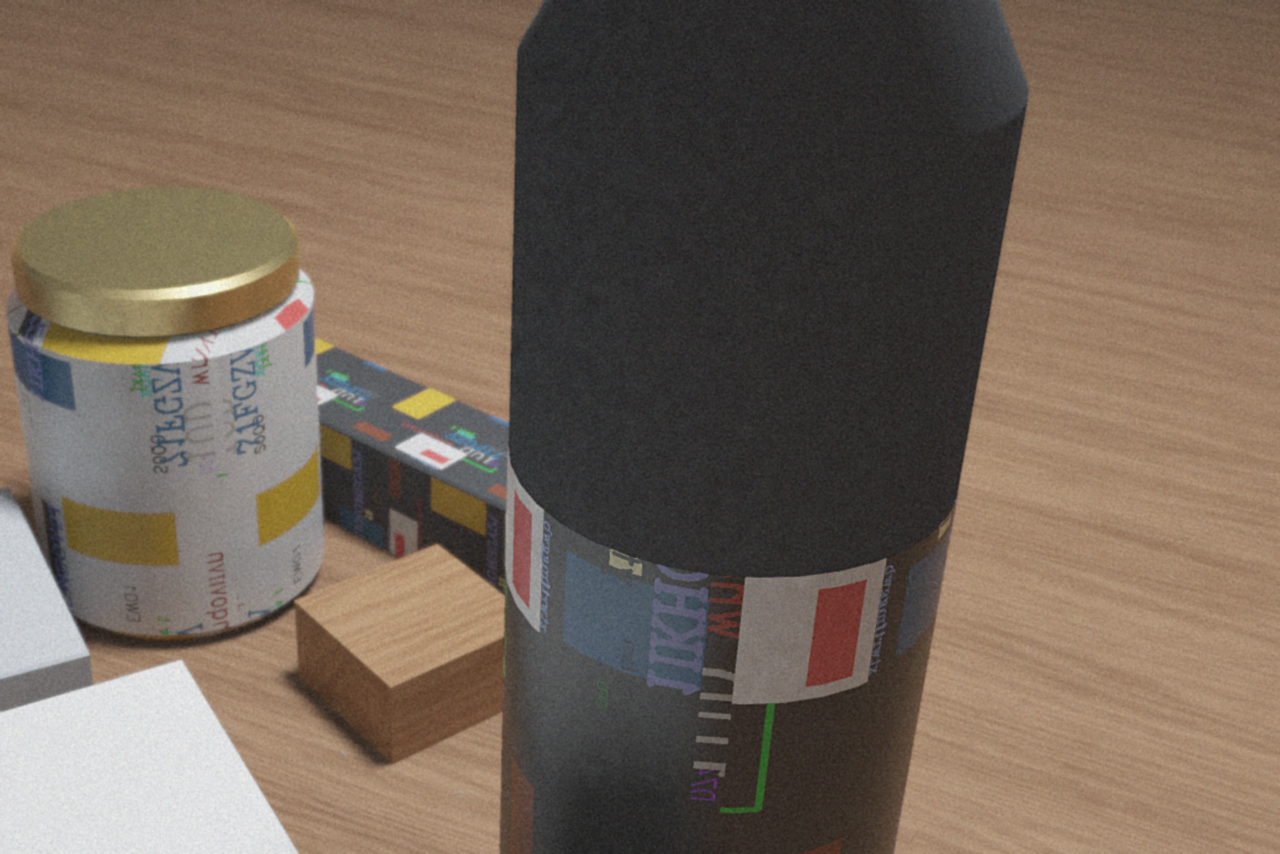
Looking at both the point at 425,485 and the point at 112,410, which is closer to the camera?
the point at 112,410

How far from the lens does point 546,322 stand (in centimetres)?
28.1

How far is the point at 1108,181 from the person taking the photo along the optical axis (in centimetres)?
92.4

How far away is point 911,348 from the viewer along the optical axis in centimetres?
26.9

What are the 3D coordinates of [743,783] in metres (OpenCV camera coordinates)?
(0.019, 0.066, 0.305)

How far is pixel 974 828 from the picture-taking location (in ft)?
1.497

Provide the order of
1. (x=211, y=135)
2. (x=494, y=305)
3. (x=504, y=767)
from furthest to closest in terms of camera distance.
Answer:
(x=211, y=135)
(x=494, y=305)
(x=504, y=767)

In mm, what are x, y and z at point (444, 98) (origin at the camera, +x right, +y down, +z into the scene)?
(-117, -197, 985)

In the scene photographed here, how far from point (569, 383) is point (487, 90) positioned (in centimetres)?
75.4

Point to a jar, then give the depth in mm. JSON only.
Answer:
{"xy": [169, 408], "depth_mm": 464}

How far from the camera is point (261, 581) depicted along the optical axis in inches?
19.98

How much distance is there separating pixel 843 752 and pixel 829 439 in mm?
71

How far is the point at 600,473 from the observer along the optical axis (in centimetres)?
28.2

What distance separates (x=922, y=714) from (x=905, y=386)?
0.816 ft

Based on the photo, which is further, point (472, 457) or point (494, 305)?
point (494, 305)

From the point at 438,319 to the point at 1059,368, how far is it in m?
0.272

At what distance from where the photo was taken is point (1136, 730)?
0.498 metres

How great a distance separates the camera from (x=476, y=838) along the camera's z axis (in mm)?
442
